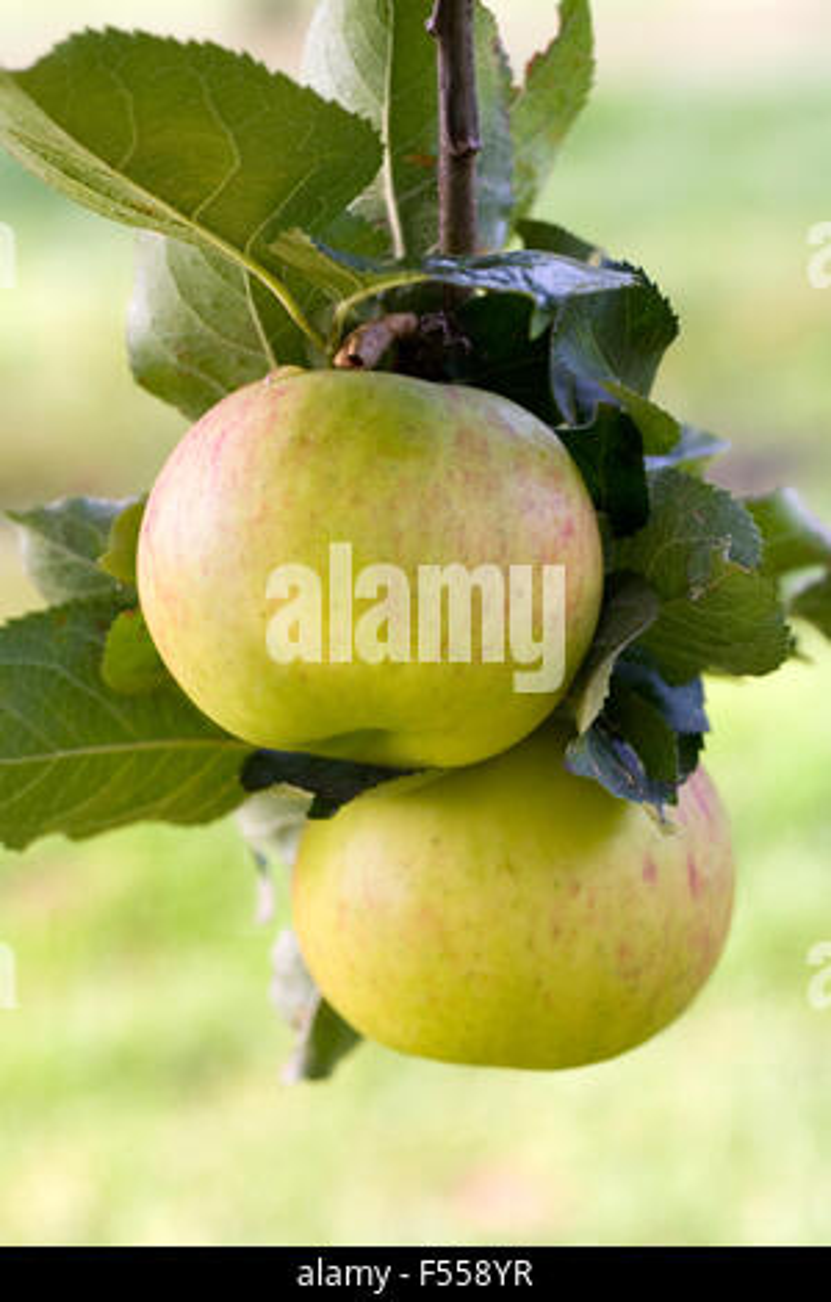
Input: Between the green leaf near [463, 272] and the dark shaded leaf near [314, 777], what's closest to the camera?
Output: green leaf
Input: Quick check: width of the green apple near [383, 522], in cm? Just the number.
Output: 8.3
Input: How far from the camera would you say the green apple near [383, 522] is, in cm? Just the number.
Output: 43.5
